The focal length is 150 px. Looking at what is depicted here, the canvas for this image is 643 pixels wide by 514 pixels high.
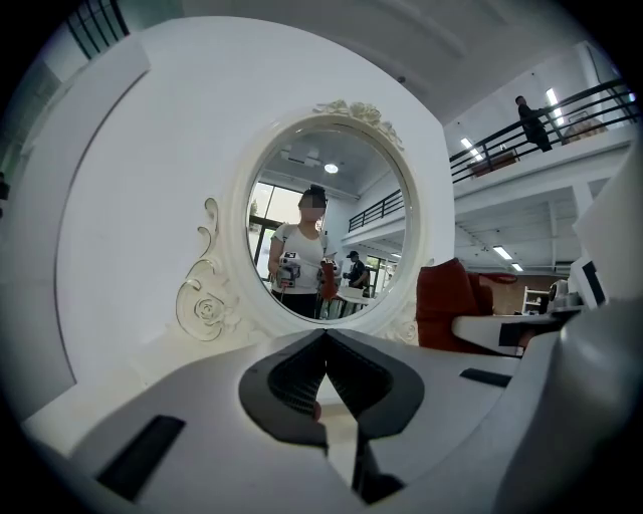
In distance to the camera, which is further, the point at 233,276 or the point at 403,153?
the point at 403,153

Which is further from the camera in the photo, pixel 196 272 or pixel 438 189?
pixel 438 189

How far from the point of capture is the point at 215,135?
26.0 centimetres

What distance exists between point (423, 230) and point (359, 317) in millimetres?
303

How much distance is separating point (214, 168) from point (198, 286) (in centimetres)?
25.3

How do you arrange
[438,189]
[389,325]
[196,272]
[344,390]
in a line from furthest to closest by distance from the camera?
[438,189] → [389,325] → [196,272] → [344,390]

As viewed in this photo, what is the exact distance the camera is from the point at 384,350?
70mm

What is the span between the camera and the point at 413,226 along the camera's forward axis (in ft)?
1.33

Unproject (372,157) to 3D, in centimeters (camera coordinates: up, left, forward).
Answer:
(29.1, -14.8, 39.2)

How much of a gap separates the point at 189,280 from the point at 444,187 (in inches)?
33.87

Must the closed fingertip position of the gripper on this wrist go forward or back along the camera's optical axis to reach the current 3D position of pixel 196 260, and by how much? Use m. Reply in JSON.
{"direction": "forward", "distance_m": 0.143}

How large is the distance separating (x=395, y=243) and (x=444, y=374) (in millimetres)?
405

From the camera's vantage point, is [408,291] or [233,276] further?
[408,291]

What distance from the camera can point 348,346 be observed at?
0.08m

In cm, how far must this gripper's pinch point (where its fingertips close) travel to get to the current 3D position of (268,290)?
22.1

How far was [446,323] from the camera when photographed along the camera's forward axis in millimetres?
132

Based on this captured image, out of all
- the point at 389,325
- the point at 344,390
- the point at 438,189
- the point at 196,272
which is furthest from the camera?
the point at 438,189

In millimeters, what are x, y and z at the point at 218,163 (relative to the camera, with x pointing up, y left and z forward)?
(202, 227, 263)

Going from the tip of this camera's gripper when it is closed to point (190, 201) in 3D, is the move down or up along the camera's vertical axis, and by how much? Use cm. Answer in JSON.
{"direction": "up", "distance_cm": 16.6}

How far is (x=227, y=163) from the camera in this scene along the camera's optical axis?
0.882 ft

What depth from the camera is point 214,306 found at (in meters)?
0.25

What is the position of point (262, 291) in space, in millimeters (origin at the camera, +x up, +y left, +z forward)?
(-74, 120, 289)

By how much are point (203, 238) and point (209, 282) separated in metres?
0.09

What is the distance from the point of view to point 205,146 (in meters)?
0.25

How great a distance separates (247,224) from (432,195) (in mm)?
567

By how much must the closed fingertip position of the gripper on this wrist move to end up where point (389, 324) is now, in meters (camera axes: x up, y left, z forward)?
(-0.126, -0.163, 0.240)

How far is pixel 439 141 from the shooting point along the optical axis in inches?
20.97
